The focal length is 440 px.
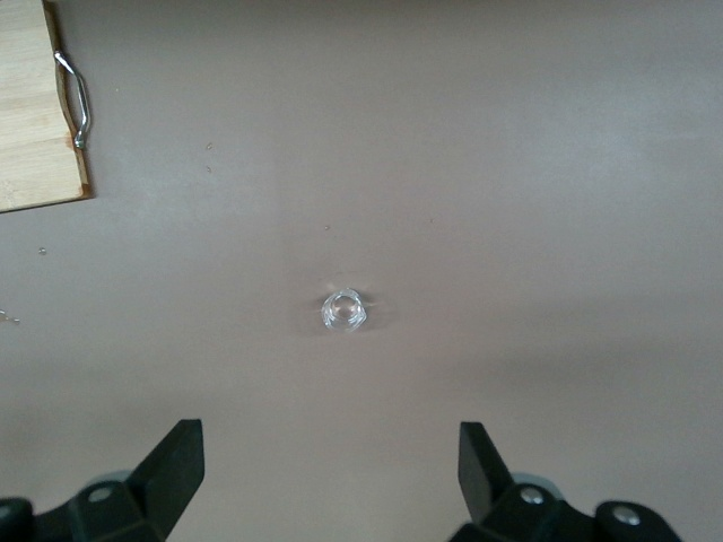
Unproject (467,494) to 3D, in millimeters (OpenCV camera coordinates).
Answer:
(34, 74, 145)

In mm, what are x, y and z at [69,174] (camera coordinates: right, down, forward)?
(-366, -122, 538)

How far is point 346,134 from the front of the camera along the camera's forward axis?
1.780 ft

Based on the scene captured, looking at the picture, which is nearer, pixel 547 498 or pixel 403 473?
pixel 547 498

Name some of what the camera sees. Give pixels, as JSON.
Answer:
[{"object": "small clear glass", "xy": [340, 309]}]

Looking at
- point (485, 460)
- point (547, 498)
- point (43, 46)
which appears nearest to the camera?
point (547, 498)

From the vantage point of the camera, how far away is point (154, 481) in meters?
0.115

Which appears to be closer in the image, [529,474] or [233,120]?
[233,120]

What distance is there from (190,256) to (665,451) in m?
0.678

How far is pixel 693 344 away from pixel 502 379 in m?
0.251

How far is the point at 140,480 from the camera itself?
0.113 m

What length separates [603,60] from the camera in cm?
52.7

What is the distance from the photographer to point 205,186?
1.814 feet

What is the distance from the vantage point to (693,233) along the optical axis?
547 millimetres

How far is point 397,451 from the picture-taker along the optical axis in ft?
1.921

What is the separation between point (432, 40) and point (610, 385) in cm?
49.6

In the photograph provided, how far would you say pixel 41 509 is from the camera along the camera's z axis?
605 millimetres

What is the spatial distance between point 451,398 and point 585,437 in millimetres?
188
